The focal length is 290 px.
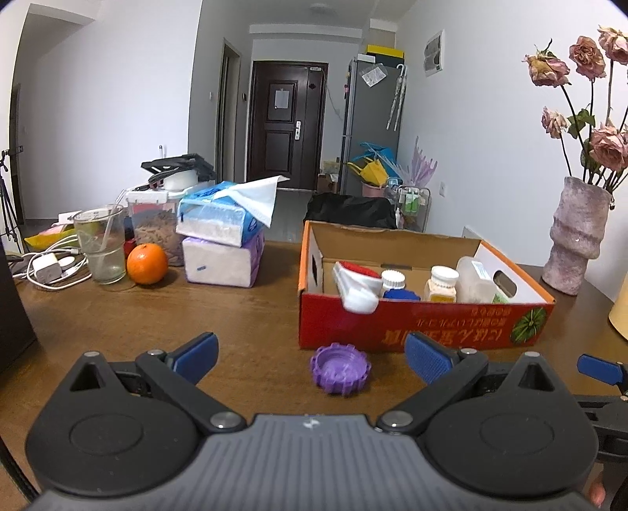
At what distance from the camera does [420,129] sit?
215.2cm

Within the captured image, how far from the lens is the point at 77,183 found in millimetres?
2382

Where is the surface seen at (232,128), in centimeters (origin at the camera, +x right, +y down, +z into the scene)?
(-110.4, -182.5, 363.6)

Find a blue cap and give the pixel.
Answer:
(400, 295)

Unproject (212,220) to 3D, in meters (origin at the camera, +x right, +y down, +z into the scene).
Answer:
(-0.133, -0.055, 0.371)

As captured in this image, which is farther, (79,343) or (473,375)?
(79,343)

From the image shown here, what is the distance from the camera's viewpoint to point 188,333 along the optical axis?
309 mm

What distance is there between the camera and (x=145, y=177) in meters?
2.437

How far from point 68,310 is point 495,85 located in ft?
5.699

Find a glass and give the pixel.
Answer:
(100, 247)

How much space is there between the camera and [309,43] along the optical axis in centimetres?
367.8

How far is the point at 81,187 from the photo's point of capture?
94.80 inches

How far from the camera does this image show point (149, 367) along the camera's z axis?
80 mm

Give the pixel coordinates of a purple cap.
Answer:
(339, 367)

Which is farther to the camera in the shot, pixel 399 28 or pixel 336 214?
pixel 399 28

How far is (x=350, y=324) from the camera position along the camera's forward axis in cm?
28.7

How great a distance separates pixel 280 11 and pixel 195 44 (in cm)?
184.4

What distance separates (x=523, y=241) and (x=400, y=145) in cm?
203.9

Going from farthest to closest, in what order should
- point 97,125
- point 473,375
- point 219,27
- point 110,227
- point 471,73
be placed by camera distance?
point 219,27 > point 97,125 > point 471,73 > point 110,227 > point 473,375

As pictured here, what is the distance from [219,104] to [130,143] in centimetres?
136.0
